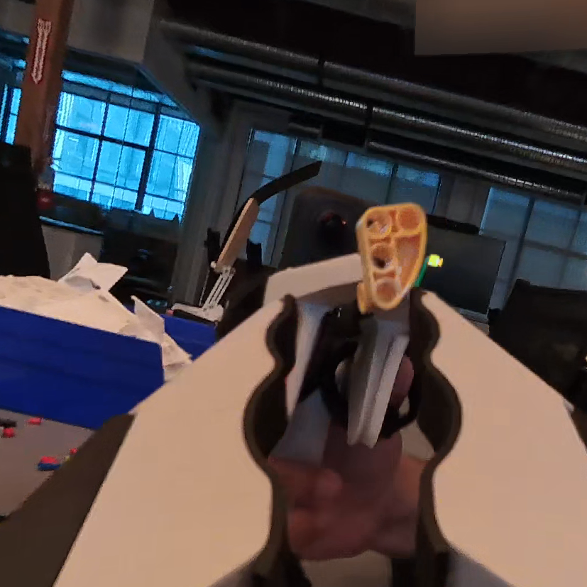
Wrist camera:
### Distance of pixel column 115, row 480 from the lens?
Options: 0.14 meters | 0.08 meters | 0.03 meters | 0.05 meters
0.08 meters

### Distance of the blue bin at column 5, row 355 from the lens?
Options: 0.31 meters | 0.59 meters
0.59 meters

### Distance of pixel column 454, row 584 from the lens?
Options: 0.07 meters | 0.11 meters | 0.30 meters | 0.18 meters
0.07 meters

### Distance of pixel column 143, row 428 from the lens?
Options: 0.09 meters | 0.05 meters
0.09 meters

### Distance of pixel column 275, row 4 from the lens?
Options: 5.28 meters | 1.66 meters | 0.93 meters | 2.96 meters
5.28 meters

